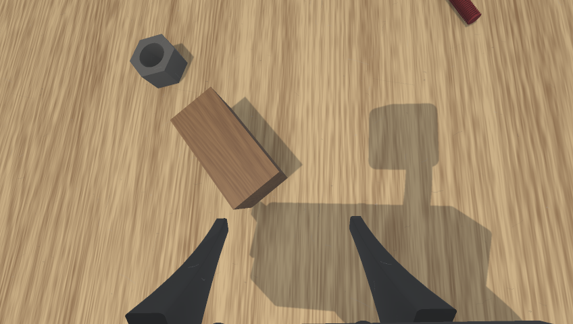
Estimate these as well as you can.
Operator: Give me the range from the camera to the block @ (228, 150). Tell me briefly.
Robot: The block @ (228, 150) appears at a camera distance of 11.9 cm.
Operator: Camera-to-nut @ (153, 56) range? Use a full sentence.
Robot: The range from the camera to the nut @ (153, 56) is 17.0 cm.
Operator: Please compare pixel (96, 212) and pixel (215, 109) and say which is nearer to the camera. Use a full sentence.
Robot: Of the two, pixel (96, 212) and pixel (215, 109), the one nearest the camera is pixel (215, 109).
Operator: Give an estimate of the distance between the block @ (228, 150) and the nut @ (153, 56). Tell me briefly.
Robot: The block @ (228, 150) and the nut @ (153, 56) are 12.0 cm apart.
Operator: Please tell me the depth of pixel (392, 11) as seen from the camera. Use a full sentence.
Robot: The estimated depth of pixel (392, 11) from the camera is 15.6 cm.
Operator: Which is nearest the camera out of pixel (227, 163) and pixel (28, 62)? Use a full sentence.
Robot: Looking at pixel (227, 163) and pixel (28, 62), the camera sits closer to pixel (227, 163).
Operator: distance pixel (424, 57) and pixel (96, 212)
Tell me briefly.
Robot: The distance of pixel (424, 57) from pixel (96, 212) is about 26.5 cm.
